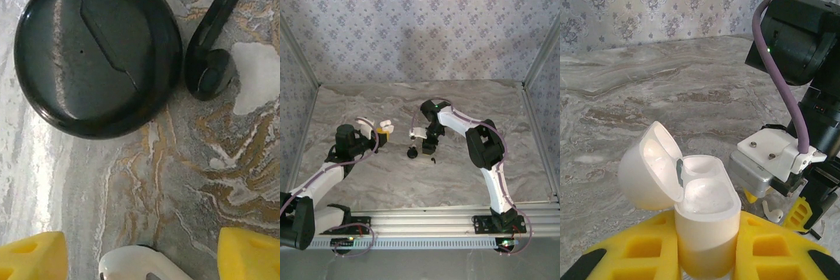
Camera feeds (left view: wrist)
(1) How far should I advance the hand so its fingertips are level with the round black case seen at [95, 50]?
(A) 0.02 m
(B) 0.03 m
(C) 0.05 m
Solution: A
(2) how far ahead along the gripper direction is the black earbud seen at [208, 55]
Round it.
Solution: 0.02 m
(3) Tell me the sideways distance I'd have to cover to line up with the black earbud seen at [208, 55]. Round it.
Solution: 0.02 m to the right
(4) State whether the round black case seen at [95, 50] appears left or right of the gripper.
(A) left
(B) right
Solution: A
